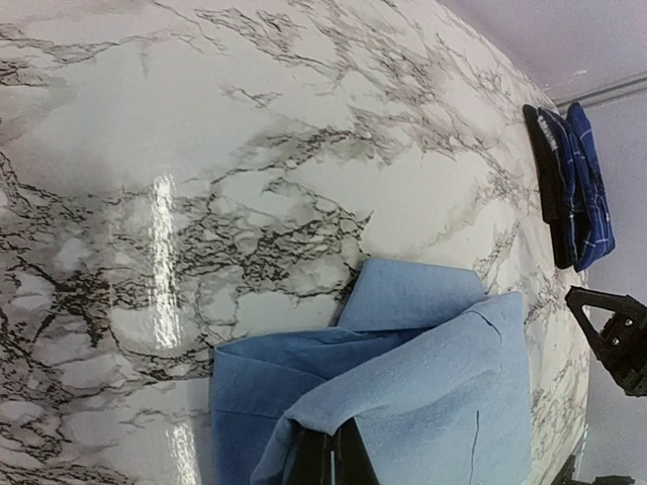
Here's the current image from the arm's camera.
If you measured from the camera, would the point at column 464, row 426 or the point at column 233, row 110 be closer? The point at column 233, row 110 is the nearer one.
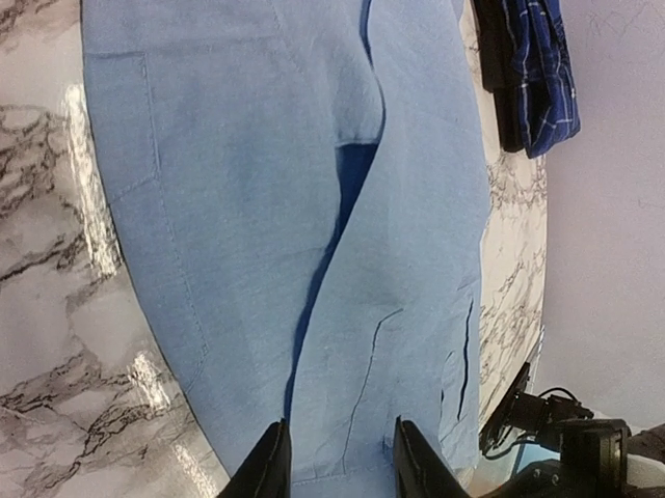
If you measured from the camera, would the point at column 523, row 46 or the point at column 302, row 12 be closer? The point at column 302, row 12 is the nearer one.
